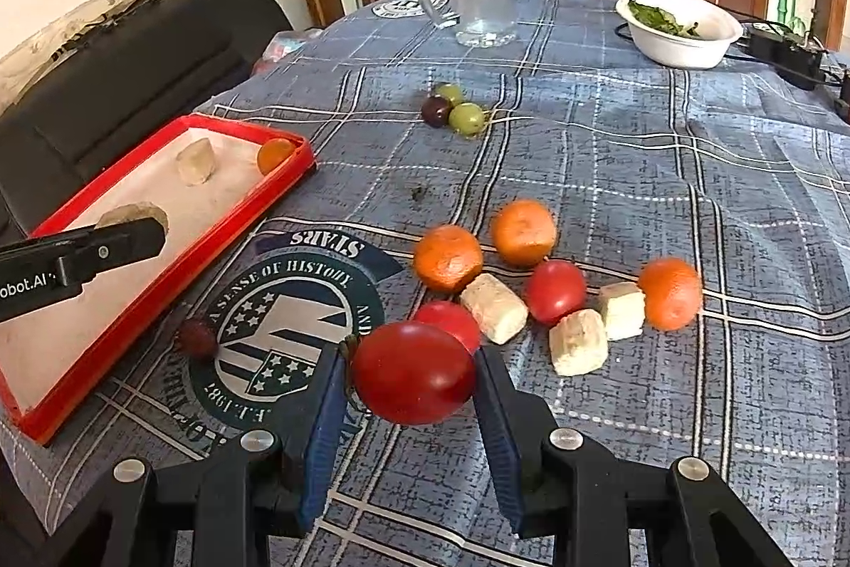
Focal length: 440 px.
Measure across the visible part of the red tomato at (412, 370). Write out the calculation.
True size ≈ 2.8 cm
Edge pixels: (412, 321), (412, 425)
Apparent size = 425 - 321 = 104 px
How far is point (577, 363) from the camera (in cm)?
17.7
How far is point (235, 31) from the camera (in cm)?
117.4
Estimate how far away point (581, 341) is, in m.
0.17
